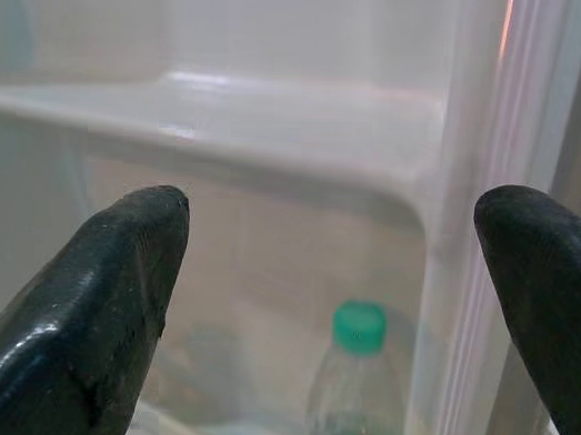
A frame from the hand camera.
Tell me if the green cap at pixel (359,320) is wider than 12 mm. yes
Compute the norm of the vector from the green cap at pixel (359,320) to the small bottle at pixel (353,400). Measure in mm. 58 mm
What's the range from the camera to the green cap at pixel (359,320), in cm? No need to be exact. 24 cm
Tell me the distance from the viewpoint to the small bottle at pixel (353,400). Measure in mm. 265 mm
